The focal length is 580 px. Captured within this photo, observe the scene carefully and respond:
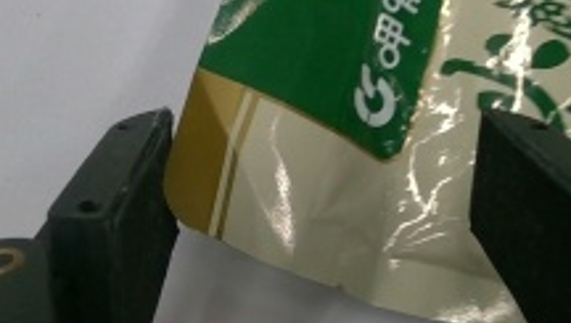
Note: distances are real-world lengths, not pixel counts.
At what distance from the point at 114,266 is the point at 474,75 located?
0.091 m

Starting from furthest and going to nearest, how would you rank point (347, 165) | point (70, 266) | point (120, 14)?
point (120, 14)
point (347, 165)
point (70, 266)

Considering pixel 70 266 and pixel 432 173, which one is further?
pixel 432 173

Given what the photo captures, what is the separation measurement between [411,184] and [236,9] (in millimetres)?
51

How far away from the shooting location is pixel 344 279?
4.46 inches

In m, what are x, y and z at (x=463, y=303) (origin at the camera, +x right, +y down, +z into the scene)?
(0.036, 0.028, 0.119)

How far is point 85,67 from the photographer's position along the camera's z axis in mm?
136

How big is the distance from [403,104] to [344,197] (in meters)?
0.026

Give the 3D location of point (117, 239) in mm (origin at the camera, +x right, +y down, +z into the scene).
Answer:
(-20, 9, 69)

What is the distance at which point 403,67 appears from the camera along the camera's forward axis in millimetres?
127

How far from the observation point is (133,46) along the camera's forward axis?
0.137 m

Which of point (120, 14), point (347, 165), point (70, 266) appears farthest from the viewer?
point (120, 14)

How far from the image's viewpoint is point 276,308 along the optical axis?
0.409 ft

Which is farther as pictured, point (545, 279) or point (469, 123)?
point (469, 123)

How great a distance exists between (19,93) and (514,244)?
11.3cm

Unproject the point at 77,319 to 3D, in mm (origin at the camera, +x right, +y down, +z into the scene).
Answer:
(-26, 19, 71)

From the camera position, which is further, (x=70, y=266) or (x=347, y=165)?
(x=347, y=165)

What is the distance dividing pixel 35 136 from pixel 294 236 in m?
0.068

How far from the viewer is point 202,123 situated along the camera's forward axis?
106mm

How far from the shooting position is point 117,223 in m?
0.068

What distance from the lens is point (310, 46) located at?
116 millimetres

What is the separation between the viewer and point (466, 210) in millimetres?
121

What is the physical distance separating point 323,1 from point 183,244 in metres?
0.061
